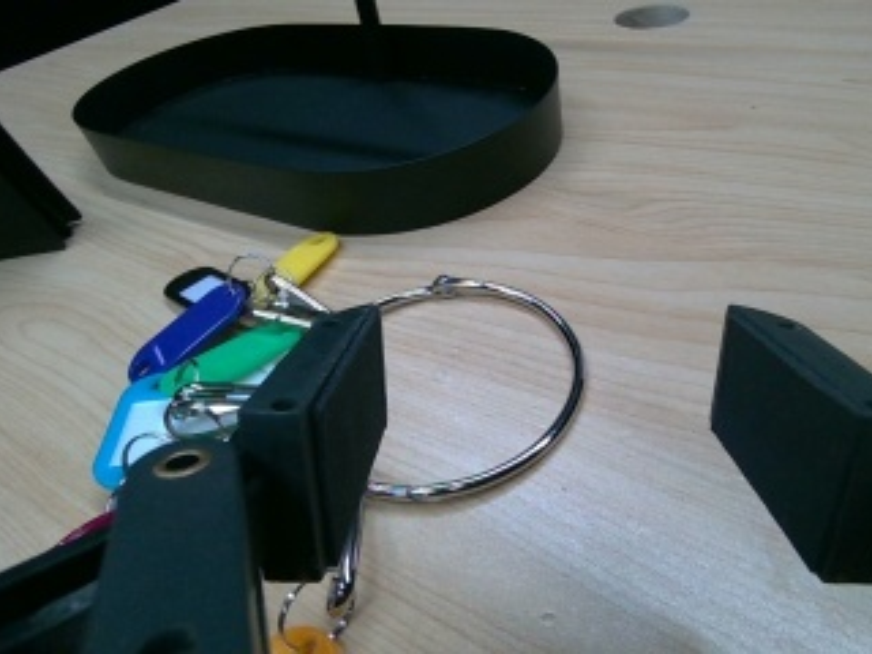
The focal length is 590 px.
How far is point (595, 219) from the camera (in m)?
0.234
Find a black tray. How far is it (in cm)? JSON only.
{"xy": [336, 129], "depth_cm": 32.7}
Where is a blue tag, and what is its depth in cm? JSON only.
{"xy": [208, 317], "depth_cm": 20.2}
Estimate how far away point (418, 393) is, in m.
0.179
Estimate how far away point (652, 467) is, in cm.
15.1
